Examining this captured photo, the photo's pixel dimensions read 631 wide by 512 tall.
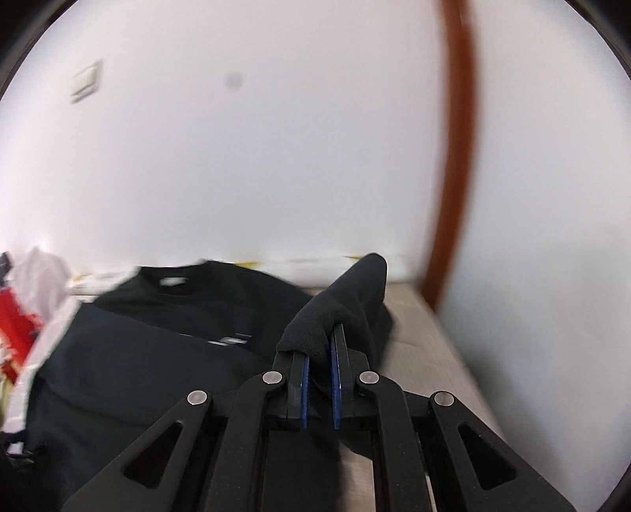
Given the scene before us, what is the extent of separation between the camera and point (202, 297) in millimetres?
402

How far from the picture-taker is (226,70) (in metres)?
0.31

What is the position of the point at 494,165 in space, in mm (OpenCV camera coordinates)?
(317, -181, 322)

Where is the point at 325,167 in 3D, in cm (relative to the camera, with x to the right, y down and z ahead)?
(1.4, -18.3, 42.5)

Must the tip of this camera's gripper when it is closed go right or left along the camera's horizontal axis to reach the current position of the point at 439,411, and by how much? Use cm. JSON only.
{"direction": "right", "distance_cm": 3.7}

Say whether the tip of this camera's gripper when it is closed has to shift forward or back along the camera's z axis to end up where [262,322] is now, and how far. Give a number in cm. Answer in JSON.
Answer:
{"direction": "forward", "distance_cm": 24.4}

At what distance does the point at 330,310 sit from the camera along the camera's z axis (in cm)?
12.3

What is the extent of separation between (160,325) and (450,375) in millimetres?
467

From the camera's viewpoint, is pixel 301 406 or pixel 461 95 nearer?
pixel 301 406

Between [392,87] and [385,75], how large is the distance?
2.9 centimetres

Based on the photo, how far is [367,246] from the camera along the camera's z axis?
51.5 centimetres

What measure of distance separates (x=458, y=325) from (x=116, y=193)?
32.33 inches

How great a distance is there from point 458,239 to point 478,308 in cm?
15.6

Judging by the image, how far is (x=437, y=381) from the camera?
0.28 m

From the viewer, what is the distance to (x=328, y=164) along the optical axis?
42.2 centimetres

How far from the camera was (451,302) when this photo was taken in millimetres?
504

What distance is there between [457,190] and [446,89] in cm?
22.1

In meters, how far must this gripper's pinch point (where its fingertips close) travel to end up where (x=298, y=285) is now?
0.34

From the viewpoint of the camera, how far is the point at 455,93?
1.051 feet

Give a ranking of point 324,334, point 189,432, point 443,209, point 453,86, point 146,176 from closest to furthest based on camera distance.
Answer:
point 189,432, point 324,334, point 453,86, point 146,176, point 443,209

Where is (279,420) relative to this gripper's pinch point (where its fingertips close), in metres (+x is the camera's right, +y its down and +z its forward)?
(-0.013, 0.013, -0.063)

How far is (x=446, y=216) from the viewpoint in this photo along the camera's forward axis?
0.46m

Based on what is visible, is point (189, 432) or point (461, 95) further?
point (461, 95)

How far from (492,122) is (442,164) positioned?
0.15 metres

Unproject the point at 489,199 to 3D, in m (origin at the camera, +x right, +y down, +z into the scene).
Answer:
(0.317, -0.124, 0.355)

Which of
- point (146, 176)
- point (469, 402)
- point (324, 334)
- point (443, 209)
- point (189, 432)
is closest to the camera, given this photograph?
point (189, 432)

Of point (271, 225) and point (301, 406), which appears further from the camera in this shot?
point (271, 225)
